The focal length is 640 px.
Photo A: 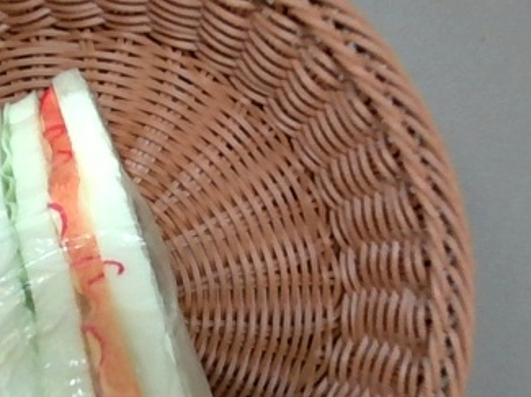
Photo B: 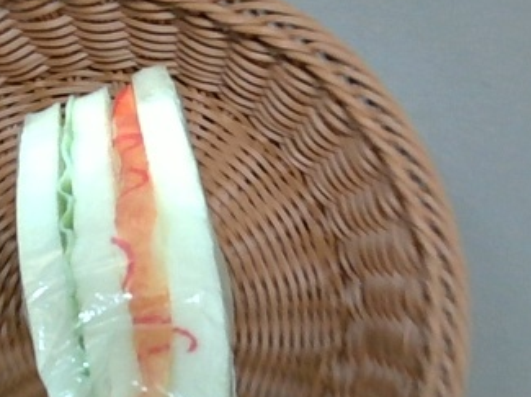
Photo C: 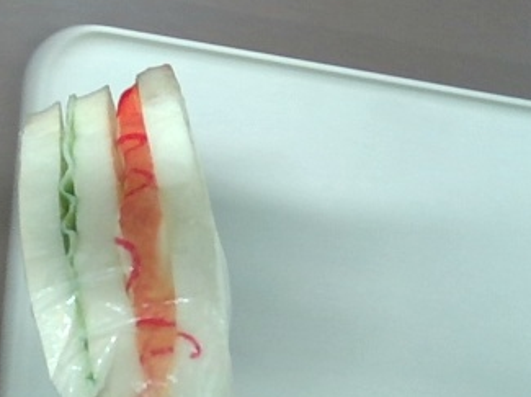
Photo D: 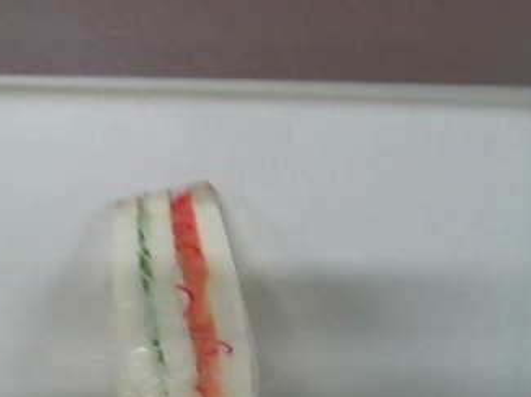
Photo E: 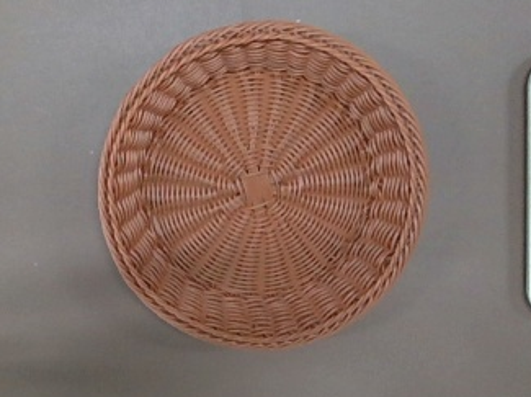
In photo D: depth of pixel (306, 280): 308 millimeters
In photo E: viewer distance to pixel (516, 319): 672 millimeters
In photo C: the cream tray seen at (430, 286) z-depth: 392 millimeters
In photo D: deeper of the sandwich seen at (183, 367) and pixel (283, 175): Pixel (283, 175)
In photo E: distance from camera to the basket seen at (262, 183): 609 millimeters
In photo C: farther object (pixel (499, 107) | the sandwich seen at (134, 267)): Pixel (499, 107)
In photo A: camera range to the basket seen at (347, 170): 249 millimeters
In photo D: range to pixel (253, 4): 299 millimeters
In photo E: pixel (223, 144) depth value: 599 millimeters
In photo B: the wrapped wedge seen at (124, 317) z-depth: 140 millimeters
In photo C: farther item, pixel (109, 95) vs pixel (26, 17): Pixel (26, 17)
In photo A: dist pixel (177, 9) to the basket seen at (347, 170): 87 millimeters
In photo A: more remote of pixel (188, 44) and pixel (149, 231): Pixel (188, 44)
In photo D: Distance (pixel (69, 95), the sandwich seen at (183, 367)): 137 millimeters
